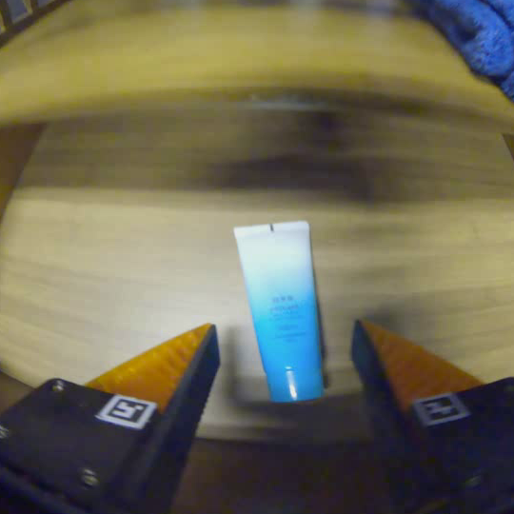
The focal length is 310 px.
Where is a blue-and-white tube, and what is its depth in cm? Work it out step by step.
Pixel: (278, 306)
Edge pixels: (252, 316), (318, 307)
Size in the image = sqrt((318 - 252)^2 + (316 - 307)^2) = 67 px
Actual size ≈ 3.6 cm
Depth = focal length * actual size / size in the image = 310 * 3.6 / 67 = 16.7 cm
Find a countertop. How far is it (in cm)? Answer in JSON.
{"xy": [168, 48], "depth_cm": 13.1}
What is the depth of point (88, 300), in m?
0.173
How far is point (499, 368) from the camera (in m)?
0.160
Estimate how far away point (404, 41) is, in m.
0.146
